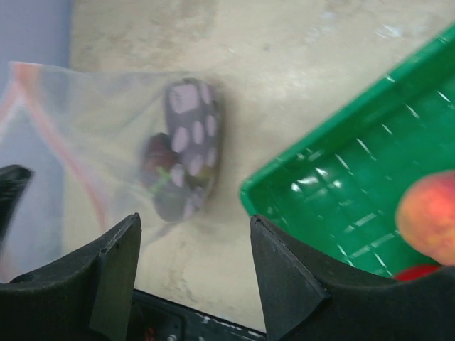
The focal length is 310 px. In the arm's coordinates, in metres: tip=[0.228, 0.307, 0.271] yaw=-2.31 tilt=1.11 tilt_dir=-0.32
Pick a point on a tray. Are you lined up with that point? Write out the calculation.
Tray: pixel (414, 129)
Spot straight below the gripper: (338, 223)
Gap right in the image ≈ 0.079 m
Gap up in the image ≈ 0.092 m
Image right, in the arm's axes = (cos(yaw), sin(yaw)) = (cos(-2.31), sin(-2.31)) = (-0.674, -0.739)
Image up, in the arm's axes = (-sin(yaw), cos(yaw)) = (0.739, -0.674)
Move = gap right × image right + gap up × image up = 0.079 × (-0.674, -0.739) + 0.092 × (0.739, -0.674) = (0.015, -0.120) m
Target = tip + move = (0.228, 0.307) + (0.015, -0.120) = (0.243, 0.187) m
Distance to move = √(0.015² + (-0.120)²) = 0.121 m
Lined up (within 0.02 m)? 0.121 ≥ 0.02, so no
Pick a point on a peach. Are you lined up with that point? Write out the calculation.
Peach: pixel (446, 209)
Spot straight below the gripper: (338, 223)
Gap right in the image ≈ 0.095 m
Gap up in the image ≈ 0.011 m
Image right, in the arm's axes = (cos(yaw), sin(yaw)) = (cos(-2.31), sin(-2.31)) = (-0.674, -0.739)
Image up, in the arm's axes = (-sin(yaw), cos(yaw)) = (0.739, -0.674)
Move = gap right × image right + gap up × image up = 0.095 × (-0.674, -0.739) + 0.011 × (0.739, -0.674) = (-0.056, -0.078) m
Target = tip + move = (0.228, 0.307) + (-0.056, -0.078) = (0.172, 0.229) m
Distance to move = √((-0.056)² + (-0.078)²) = 0.096 m
Lined up (within 0.02 m)? 0.096 ≥ 0.02, so no
